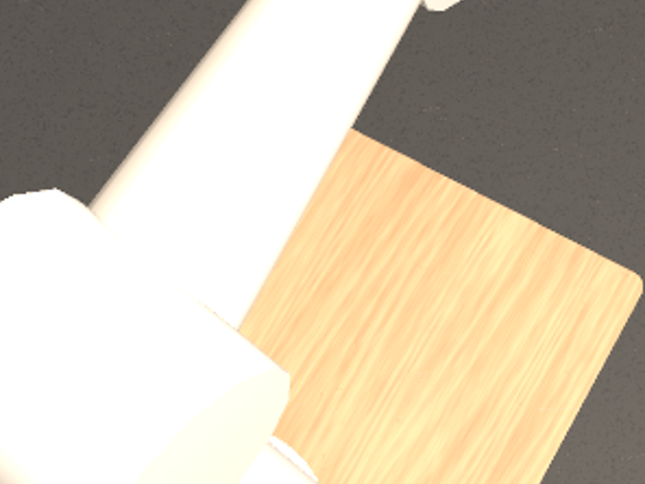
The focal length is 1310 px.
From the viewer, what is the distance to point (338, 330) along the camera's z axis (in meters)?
0.700

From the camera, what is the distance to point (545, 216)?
1459 millimetres

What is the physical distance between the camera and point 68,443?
14.62 inches

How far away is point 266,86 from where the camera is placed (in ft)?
1.619

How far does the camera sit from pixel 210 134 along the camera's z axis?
467 millimetres
